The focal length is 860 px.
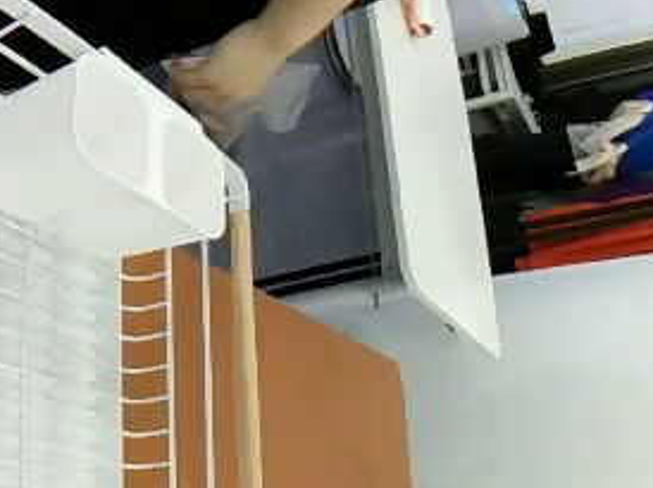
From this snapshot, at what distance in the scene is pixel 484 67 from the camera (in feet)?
13.926

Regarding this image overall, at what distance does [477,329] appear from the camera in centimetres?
172.1

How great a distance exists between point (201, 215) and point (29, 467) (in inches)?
8.11

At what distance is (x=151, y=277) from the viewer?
0.714m

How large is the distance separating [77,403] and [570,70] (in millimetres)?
5164

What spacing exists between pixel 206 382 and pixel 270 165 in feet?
7.102

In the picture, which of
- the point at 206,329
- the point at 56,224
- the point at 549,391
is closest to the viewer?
the point at 56,224

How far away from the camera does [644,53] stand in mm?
5188

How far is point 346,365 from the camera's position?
1104mm

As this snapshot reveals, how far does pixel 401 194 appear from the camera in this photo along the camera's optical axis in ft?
4.791

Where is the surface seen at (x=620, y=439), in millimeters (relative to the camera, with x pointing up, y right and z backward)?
(-421, 670, -1841)

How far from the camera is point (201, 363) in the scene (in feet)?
2.547

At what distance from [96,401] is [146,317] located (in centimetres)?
10.7

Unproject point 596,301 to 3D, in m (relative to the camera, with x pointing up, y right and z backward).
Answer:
(-0.120, 0.635, -1.963)

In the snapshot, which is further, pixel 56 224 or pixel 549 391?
pixel 549 391

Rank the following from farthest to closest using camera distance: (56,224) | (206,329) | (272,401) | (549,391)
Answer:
(549,391), (272,401), (206,329), (56,224)

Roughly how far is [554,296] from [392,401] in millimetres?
910

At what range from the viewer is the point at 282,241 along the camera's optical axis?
2.838 metres

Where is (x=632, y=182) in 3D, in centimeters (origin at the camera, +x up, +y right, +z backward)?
(28.8, 129.3, -351.6)

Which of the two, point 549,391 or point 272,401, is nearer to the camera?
point 272,401

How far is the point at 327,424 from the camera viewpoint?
3.279 feet

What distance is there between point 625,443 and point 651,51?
157.52 inches
